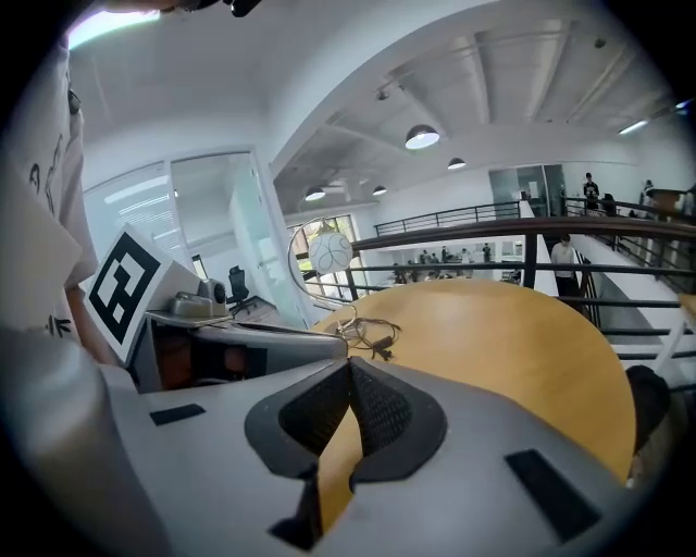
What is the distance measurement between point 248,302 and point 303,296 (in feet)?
7.673

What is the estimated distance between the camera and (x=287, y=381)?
7.3 centimetres

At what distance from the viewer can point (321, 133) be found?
9.343ft

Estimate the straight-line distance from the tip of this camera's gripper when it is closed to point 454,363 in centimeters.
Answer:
37.6

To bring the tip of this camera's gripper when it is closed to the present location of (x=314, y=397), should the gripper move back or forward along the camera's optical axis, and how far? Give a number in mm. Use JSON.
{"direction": "back", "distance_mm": 35}

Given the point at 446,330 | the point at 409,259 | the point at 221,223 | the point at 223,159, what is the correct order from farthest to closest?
1. the point at 409,259
2. the point at 221,223
3. the point at 223,159
4. the point at 446,330

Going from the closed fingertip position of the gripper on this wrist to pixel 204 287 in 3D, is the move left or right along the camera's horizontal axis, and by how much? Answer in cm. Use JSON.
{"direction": "left", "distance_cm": 11.1}

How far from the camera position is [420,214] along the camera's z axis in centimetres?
557.3

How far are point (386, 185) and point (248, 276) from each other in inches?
207.20

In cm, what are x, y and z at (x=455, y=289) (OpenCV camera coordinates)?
(45.9, 5.2, 64.3)

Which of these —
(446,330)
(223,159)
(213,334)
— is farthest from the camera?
(223,159)

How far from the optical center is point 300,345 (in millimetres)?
89

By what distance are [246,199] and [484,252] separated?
6458mm

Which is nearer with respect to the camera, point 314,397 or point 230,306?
point 314,397

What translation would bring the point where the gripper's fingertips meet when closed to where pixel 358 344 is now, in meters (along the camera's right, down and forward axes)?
(0.036, 0.159, 0.397)

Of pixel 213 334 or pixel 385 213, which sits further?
pixel 385 213

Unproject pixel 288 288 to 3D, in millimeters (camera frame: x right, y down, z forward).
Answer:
(-743, 135, 1954)

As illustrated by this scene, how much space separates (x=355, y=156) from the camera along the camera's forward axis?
4002 mm

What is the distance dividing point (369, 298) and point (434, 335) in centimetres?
40.1

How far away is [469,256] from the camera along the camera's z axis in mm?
4904

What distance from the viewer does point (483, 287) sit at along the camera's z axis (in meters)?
0.585

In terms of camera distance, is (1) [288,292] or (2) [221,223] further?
(2) [221,223]

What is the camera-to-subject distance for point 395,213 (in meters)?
6.085

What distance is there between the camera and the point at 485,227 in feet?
2.215

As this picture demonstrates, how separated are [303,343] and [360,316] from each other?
0.595m

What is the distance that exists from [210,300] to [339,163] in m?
5.254

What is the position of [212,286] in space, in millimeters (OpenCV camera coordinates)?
(-115, 7, 115)
